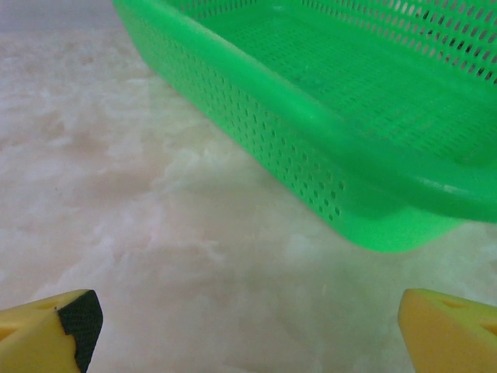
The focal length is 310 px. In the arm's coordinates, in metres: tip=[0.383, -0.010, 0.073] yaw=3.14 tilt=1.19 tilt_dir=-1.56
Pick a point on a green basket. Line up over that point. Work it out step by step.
Green basket: pixel (287, 156)
Where the gripper would land: (254, 357)
Error right in the picture ≈ 0.019 m
Error up in the picture ≈ 0.081 m
Picture right, in the arm's axes = (cos(yaw), sin(yaw)) = (cos(3.14), sin(3.14)) = (-1.000, 0.002)
Picture up, in the arm's axes = (-sin(yaw), cos(yaw)) = (-0.002, -1.000)
Move = error right × picture right + error up × picture up = 0.019 × (-1.000, 0.002) + 0.081 × (-0.002, -1.000) = (-0.019, -0.081) m
Goal = tip + move = (0.383, -0.010) + (-0.019, -0.081) = (0.364, -0.091) m
Length of the move = √((-0.019)² + (-0.081)²) = 0.083 m
Already lined up (within 0.02 m)? 0.083 ≥ 0.02, so no
